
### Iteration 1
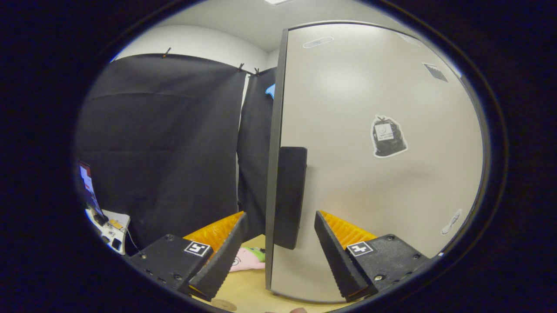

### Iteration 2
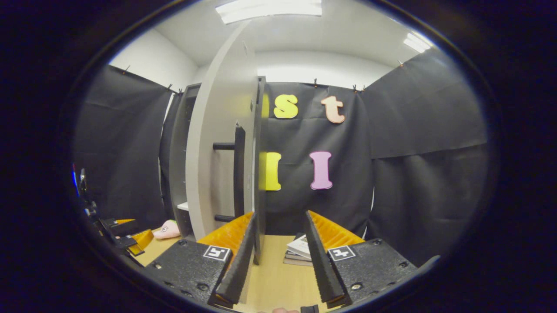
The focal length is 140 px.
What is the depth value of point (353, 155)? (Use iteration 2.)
85.8 cm
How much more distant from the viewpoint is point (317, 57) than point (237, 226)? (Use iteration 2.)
90.7 cm
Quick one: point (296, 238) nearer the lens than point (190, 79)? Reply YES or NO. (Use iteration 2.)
YES
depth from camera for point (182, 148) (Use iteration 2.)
45.5 cm
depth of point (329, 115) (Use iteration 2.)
90.9 cm
